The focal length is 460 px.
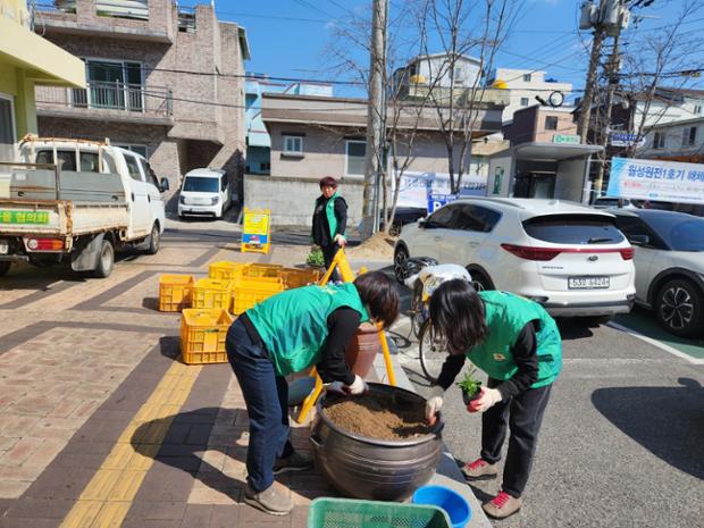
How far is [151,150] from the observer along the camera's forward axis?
817 inches

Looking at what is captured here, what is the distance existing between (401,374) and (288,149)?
17.9 meters

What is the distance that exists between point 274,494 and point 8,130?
1116 cm

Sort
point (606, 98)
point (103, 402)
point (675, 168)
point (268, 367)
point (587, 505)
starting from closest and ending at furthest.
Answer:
point (268, 367) < point (587, 505) < point (103, 402) < point (675, 168) < point (606, 98)

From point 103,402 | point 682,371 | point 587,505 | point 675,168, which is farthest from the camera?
point 675,168

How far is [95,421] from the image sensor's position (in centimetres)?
326

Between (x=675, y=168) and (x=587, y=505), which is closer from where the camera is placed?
(x=587, y=505)

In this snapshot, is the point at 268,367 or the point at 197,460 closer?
the point at 268,367

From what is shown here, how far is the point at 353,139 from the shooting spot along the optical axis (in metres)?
21.0

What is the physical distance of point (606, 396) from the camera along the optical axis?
4.29m

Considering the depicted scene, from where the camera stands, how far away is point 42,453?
9.34 feet

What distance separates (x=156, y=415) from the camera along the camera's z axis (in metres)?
3.43

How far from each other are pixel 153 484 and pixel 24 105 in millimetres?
10935

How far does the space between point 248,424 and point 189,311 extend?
177 centimetres

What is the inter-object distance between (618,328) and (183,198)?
17.4 meters

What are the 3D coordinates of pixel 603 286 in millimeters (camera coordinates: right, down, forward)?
(2971, 268, 5430)

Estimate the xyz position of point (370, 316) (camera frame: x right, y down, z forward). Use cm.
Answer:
(9, 26, 227)

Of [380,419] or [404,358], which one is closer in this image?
[380,419]

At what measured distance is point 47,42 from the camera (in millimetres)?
9680

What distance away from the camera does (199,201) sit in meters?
19.4

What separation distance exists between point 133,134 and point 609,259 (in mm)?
20615

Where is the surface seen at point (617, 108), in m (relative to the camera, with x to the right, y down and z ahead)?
(18.26, -10.71, 31.66)

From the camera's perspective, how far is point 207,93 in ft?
69.4
